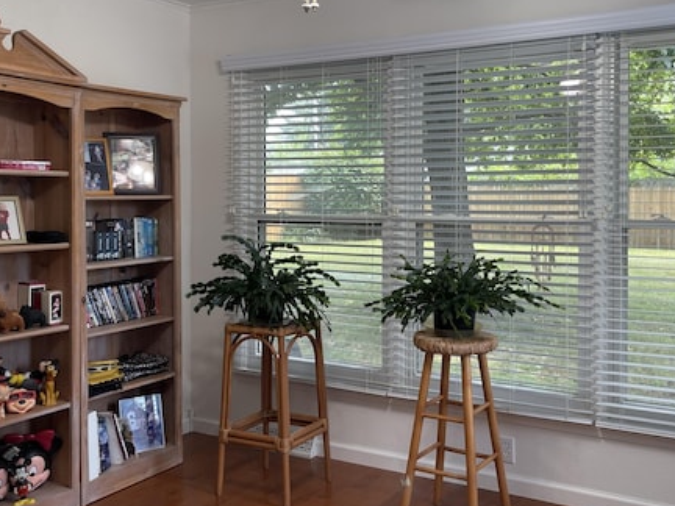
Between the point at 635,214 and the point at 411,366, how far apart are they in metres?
1.32

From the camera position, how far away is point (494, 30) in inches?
133

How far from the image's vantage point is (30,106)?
3450mm

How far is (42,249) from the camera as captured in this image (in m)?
3.27

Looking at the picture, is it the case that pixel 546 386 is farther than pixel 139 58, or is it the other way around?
pixel 139 58

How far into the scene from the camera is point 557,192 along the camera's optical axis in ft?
10.9

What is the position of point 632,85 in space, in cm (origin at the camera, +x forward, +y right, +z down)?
(313, 127, -72)

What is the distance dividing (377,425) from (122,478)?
4.14ft

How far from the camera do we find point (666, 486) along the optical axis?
10.4ft

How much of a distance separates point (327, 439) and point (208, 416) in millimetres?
1071

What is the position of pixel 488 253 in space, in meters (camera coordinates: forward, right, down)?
(3.53, 0.72, 0.00)

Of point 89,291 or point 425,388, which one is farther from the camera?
point 89,291

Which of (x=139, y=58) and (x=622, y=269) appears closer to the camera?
(x=622, y=269)

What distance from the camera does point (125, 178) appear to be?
3.75 metres

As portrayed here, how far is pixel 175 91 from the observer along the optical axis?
434cm

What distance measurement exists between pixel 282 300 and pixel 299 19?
158 cm

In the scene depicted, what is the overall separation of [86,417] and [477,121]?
7.39ft

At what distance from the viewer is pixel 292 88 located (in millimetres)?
4038

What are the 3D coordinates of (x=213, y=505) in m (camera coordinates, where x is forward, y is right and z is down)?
(3.48, -0.56, 1.14)

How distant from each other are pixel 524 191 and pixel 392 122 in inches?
30.1

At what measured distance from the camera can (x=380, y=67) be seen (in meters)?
3.75
